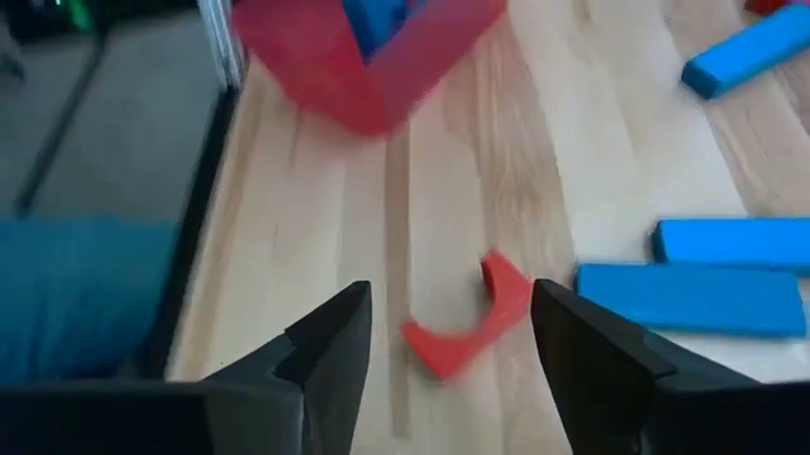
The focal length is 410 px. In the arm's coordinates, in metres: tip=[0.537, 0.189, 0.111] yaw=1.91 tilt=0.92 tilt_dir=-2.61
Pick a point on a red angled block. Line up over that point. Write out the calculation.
Red angled block: at (446, 349)
Spot straight below the gripper: (485, 377)
Offset right in the image ≈ -0.014 m
Offset up in the image ≈ 0.007 m
Image right, in the arm's axes = (cos(yaw), sin(yaw)) = (cos(1.91), sin(1.91)) = (-0.333, 0.943)
Image up, in the arm's axes = (-sin(yaw), cos(yaw)) = (-0.943, -0.333)
Move = offset right × image right + offset up × image up = -0.014 × (-0.333, 0.943) + 0.007 × (-0.943, -0.333) = (-0.002, -0.016) m
New position = tip + move = (0.537, 0.189) + (-0.002, -0.016) = (0.535, 0.173) m
Length of the move = √((-0.002)² + (-0.016)²) = 0.016 m
Lined up already (within 0.02 m)? 0.016 < 0.02, so yes
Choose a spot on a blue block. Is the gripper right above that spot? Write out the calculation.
Blue block: at (775, 38)
Spot straight below the gripper: (485, 377)
Offset right in the image ≈ 0.182 m
Offset up in the image ≈ 0.176 m
Image right, in the arm's axes = (cos(yaw), sin(yaw)) = (cos(1.91), sin(1.91)) = (-0.333, 0.943)
Image up, in the arm's axes = (-sin(yaw), cos(yaw)) = (-0.943, -0.333)
Move = offset right × image right + offset up × image up = 0.182 × (-0.333, 0.943) + 0.176 × (-0.943, -0.333) = (-0.227, 0.113) m
New position = tip + move = (0.537, 0.189) + (-0.227, 0.113) = (0.310, 0.302) m
Length of the move = √((-0.227)² + 0.113²) = 0.254 m
Lined up (within 0.02 m)? 0.254 ≥ 0.02, so no
